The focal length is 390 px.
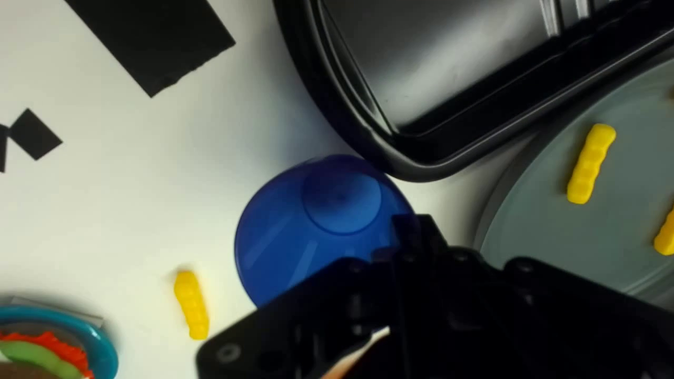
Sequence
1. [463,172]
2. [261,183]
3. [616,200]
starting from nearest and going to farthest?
[261,183], [463,172], [616,200]

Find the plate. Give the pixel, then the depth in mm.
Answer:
(542, 227), 281 mm

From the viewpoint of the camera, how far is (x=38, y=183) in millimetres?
197

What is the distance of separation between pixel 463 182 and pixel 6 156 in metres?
0.25

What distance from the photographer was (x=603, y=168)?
263 millimetres

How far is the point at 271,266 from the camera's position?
6.57 inches

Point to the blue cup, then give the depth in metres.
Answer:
(316, 232), 0.175 metres

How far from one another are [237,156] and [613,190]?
10.24 inches

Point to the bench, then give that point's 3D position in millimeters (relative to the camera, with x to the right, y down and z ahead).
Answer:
(158,200), at (-101, 5, 216)

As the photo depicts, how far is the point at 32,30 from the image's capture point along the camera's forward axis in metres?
0.17

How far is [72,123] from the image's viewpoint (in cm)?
19.0

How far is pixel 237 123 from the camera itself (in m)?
0.20

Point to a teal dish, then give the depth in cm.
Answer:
[106,352], 25.6 cm

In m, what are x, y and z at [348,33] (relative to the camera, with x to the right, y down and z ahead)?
(0.005, -0.076, 0.186)

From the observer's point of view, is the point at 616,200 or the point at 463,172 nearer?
the point at 463,172

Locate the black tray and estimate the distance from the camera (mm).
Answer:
[453, 58], 208 mm

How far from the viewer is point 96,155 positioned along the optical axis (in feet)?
0.65

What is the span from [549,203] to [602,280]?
11.3cm

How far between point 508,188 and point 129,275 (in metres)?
0.24

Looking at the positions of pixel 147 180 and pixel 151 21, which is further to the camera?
pixel 147 180

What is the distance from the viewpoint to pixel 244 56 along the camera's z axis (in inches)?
7.51

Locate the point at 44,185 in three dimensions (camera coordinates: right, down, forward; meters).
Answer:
(-0.151, -0.003, 0.198)
